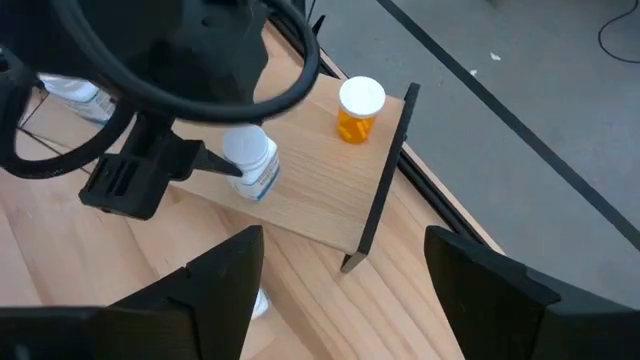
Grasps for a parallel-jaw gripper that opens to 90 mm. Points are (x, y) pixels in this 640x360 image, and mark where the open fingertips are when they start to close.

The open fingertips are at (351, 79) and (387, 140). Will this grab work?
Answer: Yes

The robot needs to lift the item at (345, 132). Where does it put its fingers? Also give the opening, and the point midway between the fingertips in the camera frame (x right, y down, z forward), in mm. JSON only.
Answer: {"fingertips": [[327, 105], [388, 120]], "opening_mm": 66, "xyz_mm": [42, -72, 341]}

